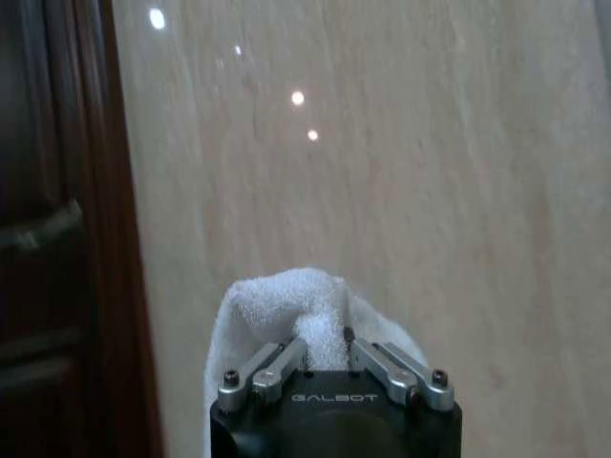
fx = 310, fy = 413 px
From the viewpoint of this photo, the spot at (297, 37) is 35 cm away.
The distance between the camera and the spot at (559, 77) comes out to 32 cm.
The spot at (251, 110) appears at a camera distance of 35 cm.
In camera coordinates, the spot at (417, 282) has a depth of 33 cm.
Looking at the spot at (568, 143) and the spot at (137, 103), the one further back is the spot at (137, 103).
